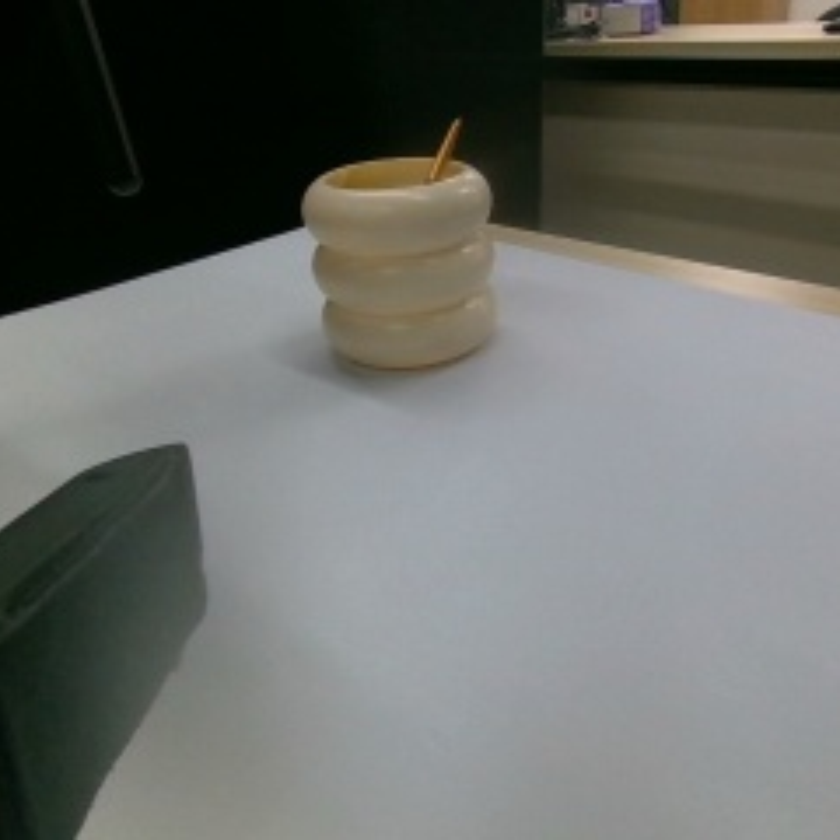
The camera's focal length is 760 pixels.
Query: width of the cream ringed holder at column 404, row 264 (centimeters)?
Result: approximately 9.6 cm
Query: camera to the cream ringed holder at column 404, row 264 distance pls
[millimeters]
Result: approximately 390 mm
